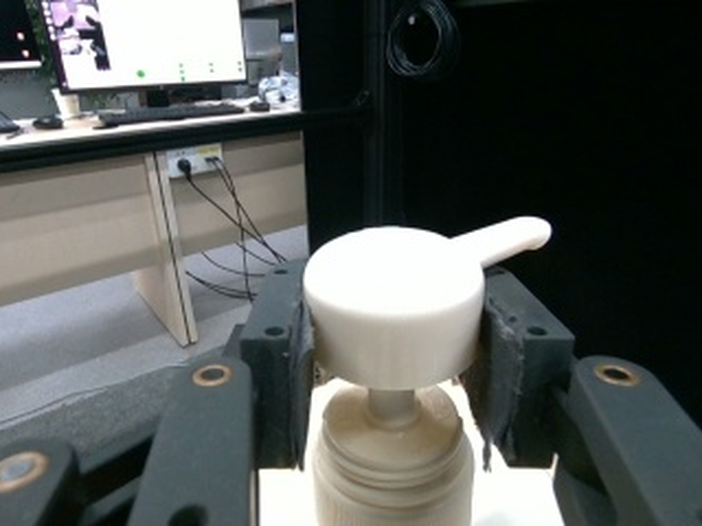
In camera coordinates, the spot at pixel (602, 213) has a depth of 0.94 m.
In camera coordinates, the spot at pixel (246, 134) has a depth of 1.04 m.
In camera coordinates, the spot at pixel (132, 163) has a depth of 1.37 m.
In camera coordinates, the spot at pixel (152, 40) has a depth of 1.54 m.
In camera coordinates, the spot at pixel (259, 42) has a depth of 5.25 m.
